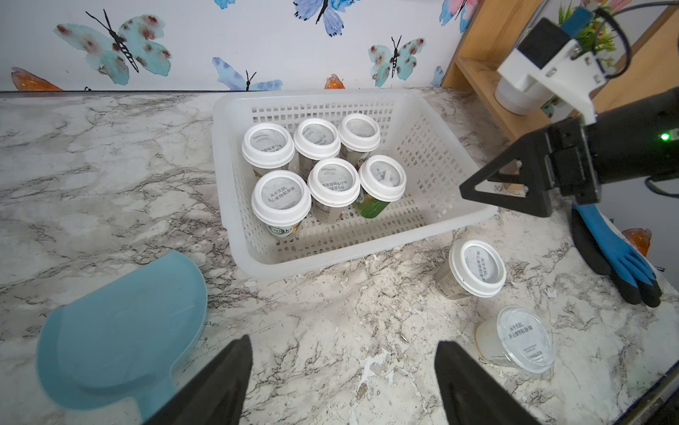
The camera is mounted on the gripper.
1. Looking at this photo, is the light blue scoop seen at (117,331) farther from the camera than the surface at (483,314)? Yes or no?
no
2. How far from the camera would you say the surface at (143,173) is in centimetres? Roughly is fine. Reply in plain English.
36 centimetres from the camera.
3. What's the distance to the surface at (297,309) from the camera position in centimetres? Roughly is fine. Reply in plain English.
About 31 centimetres from the camera.
